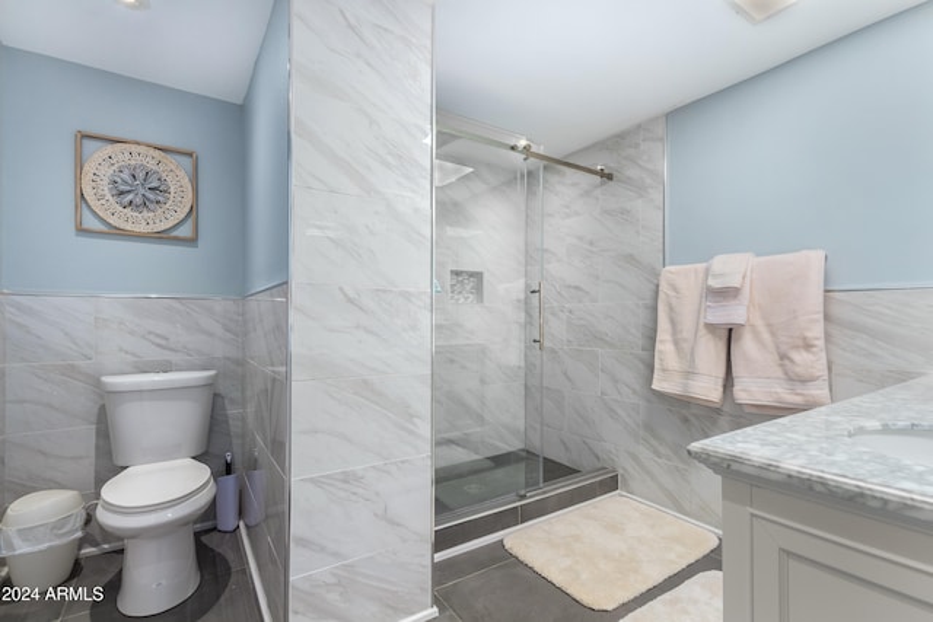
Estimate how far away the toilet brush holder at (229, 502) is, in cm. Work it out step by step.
Opposite edges: (227, 474), (227, 532)
Physical size ≈ 30.9 cm
Apparent size = 532 - 474 = 58 px
Focal length ≈ 410 px
Distance from the camera = focal length × physical size / apparent size = 410 × 30.9 / 58 = 218.4 cm
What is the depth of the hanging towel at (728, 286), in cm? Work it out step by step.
Opposite edges: (730, 253), (723, 327)
Physical size ≈ 36.1 cm
Apparent size = √((730 - 723)² + (327 - 253)²) = 74 px
Distance from the camera = focal length × physical size / apparent size = 410 × 36.1 / 74 = 200.0 cm
